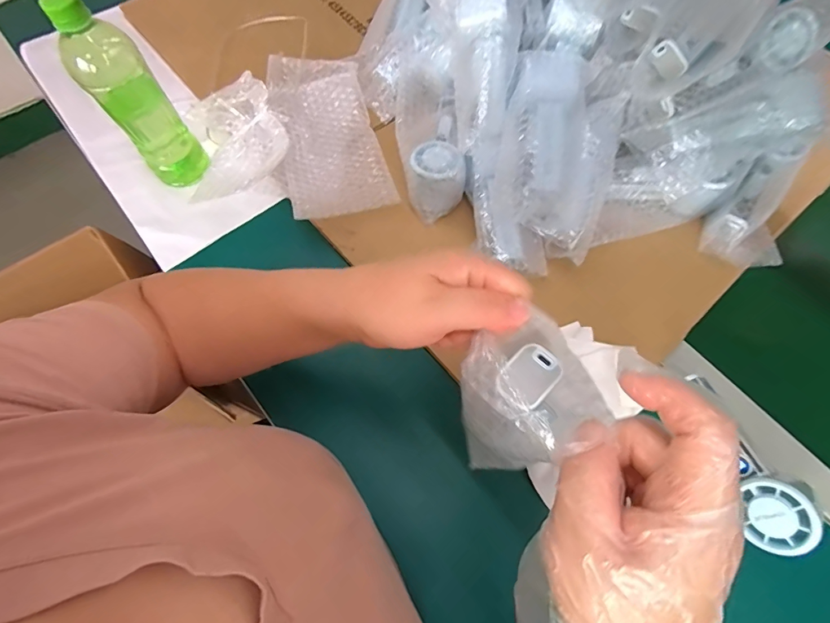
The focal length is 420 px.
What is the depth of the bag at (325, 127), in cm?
52.1
